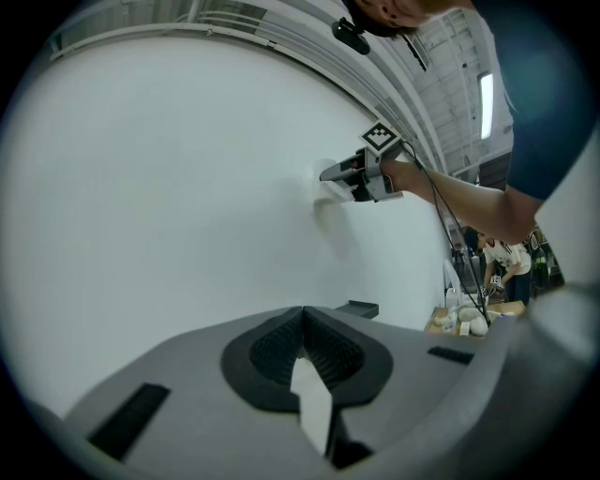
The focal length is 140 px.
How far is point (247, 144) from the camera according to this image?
0.287m

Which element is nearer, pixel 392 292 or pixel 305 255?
pixel 305 255

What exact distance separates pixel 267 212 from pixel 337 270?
21.9 cm

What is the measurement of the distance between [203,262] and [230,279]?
0.051 metres

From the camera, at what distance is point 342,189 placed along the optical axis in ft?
0.989

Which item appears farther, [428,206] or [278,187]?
[428,206]

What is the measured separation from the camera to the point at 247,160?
279 millimetres

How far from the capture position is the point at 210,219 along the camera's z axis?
21.8 cm

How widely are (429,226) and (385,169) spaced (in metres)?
1.534

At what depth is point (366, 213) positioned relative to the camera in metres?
0.480

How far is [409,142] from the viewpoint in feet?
4.345

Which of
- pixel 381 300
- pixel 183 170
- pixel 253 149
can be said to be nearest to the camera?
pixel 183 170

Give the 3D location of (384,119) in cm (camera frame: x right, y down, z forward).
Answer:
(77.6, -111.3, 95.6)

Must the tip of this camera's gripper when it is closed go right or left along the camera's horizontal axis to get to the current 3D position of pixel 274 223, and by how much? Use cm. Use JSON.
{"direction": "left", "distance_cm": 6.2}

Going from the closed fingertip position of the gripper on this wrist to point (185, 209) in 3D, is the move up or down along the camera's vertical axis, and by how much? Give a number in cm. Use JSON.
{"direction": "up", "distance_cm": 10.4}

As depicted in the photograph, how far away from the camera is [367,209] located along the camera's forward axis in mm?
490

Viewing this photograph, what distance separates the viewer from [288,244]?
0.289 m

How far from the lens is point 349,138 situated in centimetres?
58.5

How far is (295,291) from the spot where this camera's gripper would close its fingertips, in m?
0.172

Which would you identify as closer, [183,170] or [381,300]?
[183,170]

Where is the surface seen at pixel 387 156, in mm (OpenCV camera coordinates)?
(178, -171, 238)

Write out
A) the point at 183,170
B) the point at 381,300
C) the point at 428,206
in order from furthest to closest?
the point at 428,206 → the point at 381,300 → the point at 183,170

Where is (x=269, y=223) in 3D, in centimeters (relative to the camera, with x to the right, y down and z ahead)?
(-6.2, -3.2, 27.7)

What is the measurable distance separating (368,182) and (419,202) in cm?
138.0

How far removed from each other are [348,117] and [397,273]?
0.917 metres

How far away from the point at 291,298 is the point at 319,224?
18.5 cm

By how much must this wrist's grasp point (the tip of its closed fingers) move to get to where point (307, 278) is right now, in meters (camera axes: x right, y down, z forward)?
(0.005, 0.030, 0.184)
